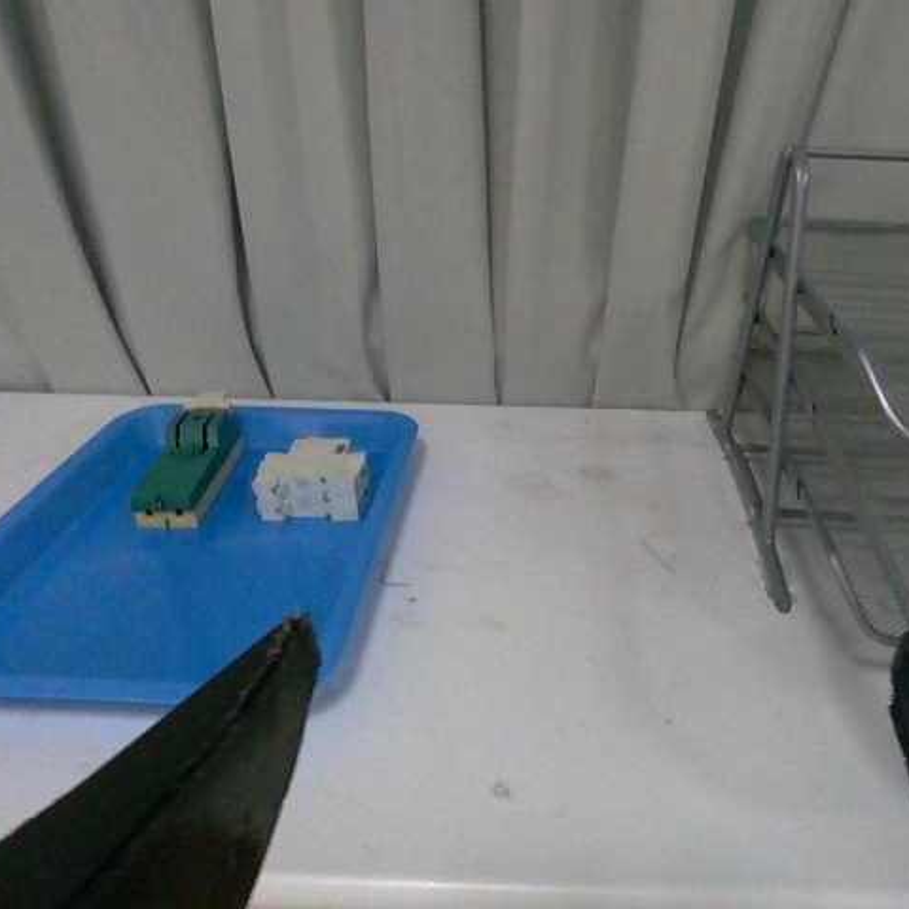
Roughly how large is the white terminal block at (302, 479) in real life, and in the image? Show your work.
Real size: about 7.9 cm
Edge pixels: (256, 479), (366, 479)
Apparent size = 366 - 256 = 110 px
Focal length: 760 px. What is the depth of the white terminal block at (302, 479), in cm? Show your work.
Depth = focal length * real size / apparent size = 760 * 7.9 / 110 = 54.6 cm
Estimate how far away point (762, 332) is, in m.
0.60
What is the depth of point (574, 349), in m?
0.71
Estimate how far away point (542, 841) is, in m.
0.35
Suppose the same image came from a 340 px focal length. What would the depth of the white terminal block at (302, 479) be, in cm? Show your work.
Depth = focal length * real size / apparent size = 340 * 7.9 / 110 = 24.4 cm
